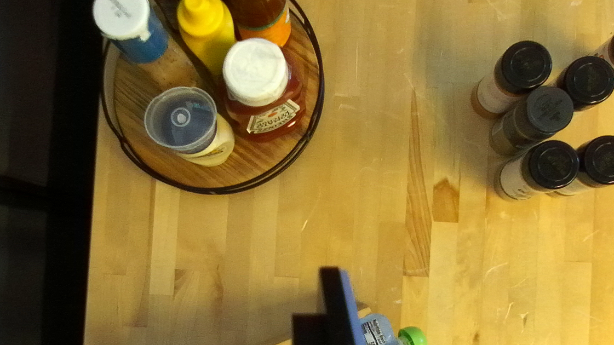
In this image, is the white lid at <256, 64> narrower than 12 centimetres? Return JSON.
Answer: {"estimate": true}
